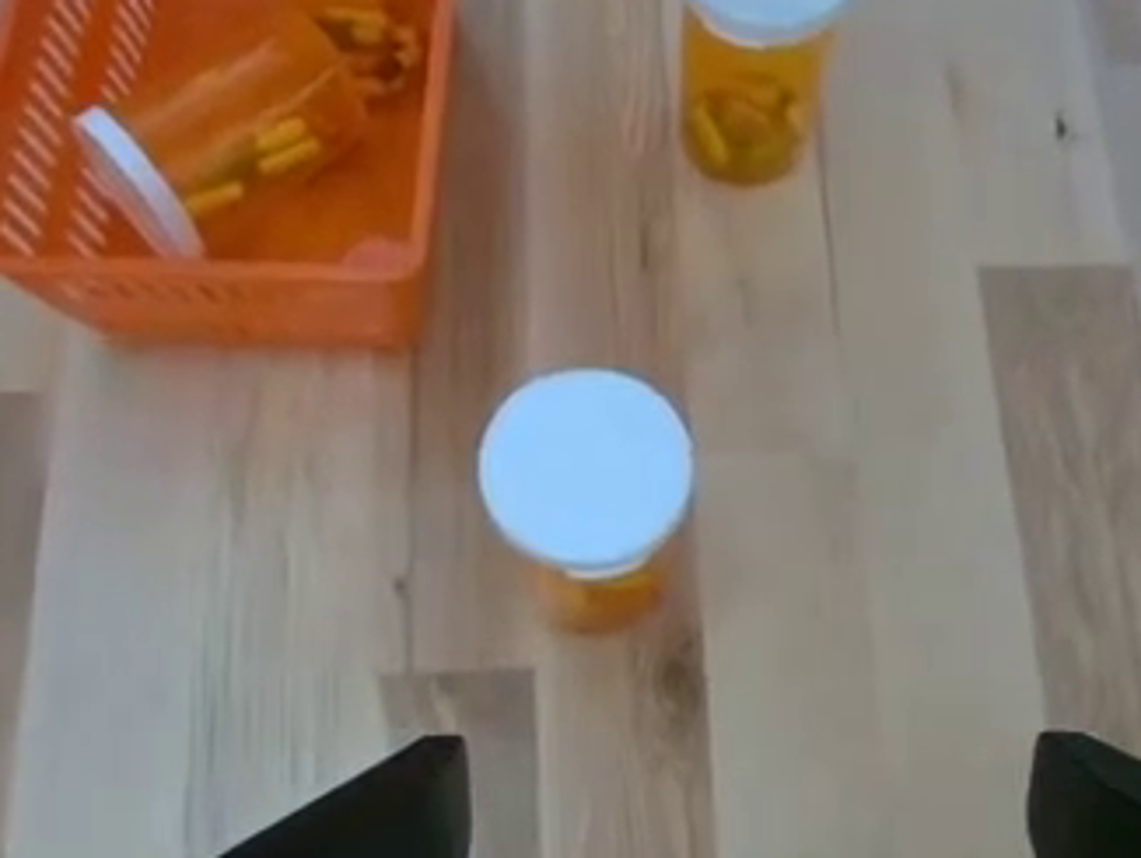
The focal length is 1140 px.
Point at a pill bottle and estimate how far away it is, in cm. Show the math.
Position in the image: (586, 450)
Endpoints: (510, 537), (691, 447)
Apparent span = √((691 − 510)² + (537 − 447)²) = 202 px
Real span ≈ 4.3 cm
Depth = focal length × real span ÷ apparent span = 1140 × 4.3 ÷ 202 = 24.3 cm
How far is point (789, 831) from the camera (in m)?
0.283
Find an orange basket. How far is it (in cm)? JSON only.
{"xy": [110, 12], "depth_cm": 31.8}
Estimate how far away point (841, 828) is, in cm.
28.4
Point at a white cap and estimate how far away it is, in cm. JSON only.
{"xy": [127, 173], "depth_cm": 28.5}
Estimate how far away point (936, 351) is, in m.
0.326
